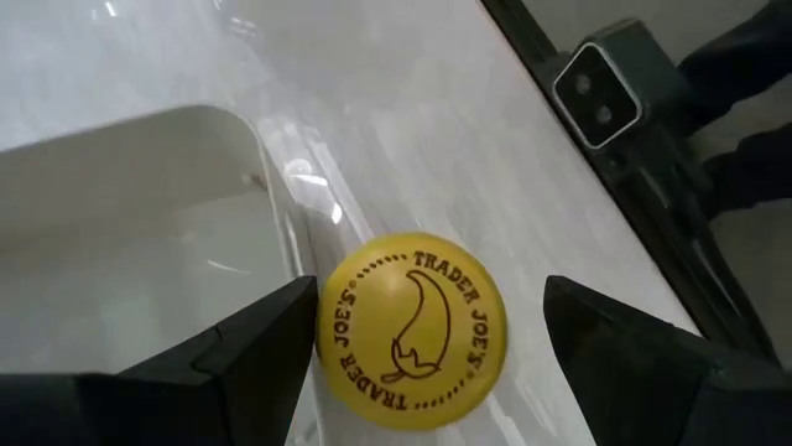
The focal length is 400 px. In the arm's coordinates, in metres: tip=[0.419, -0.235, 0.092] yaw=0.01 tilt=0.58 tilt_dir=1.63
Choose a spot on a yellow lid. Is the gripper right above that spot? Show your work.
Yellow lid: at (411, 341)
Where the gripper would land: (435, 296)
Gap right in the picture: about -0.006 m
Gap up in the picture: about -0.011 m
Picture right, in the arm's axes = (cos(yaw), sin(yaw)) = (cos(0.01), sin(0.01)) = (1.000, 0.010)
Picture up, in the arm's axes = (-sin(yaw), cos(yaw)) = (-0.010, 1.000)
Move = gap right * picture right + gap up * picture up = -0.006 * (1.000, 0.010) + (-0.011) * (-0.010, 1.000) = (-0.006, -0.011) m
Goal = tip + move = (0.419, -0.235) + (-0.006, -0.011) = (0.413, -0.246) m
Length of the move = sqrt((-0.006)^2 + (-0.011)^2) = 0.013 m
Lined up (within 0.02 m)? 0.013 < 0.02, so yes
